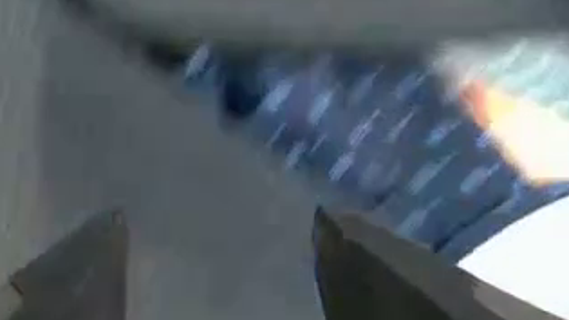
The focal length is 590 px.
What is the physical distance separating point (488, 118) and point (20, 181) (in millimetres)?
152

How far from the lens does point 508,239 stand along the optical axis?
0.683ft

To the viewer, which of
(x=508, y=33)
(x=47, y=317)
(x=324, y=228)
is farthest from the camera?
(x=508, y=33)

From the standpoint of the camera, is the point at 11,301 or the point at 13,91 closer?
the point at 11,301

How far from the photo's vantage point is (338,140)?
175 mm

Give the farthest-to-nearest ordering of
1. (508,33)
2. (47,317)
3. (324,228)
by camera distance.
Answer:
(508,33), (324,228), (47,317)

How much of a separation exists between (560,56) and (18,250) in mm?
181

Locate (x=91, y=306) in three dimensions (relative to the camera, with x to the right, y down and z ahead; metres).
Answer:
(-0.024, 0.019, 0.071)

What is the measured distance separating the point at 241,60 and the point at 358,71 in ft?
0.13

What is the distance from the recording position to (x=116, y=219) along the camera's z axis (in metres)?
0.09

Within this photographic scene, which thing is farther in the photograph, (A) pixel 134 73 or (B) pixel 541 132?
(B) pixel 541 132

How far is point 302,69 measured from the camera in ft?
0.56

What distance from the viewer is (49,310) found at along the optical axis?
63 millimetres

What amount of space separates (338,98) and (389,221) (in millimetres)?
40

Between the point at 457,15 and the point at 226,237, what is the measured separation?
0.338ft

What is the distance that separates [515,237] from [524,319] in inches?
5.77

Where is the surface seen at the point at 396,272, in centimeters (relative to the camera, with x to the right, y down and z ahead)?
(1.4, 1.5, 8.1)

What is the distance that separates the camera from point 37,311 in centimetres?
6.2

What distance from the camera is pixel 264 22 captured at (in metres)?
0.16

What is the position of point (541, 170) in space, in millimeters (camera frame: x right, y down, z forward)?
(85, 3, 217)

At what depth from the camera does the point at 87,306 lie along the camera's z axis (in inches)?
2.73

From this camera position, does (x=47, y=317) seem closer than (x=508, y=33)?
Yes

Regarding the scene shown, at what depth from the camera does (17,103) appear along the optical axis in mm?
124
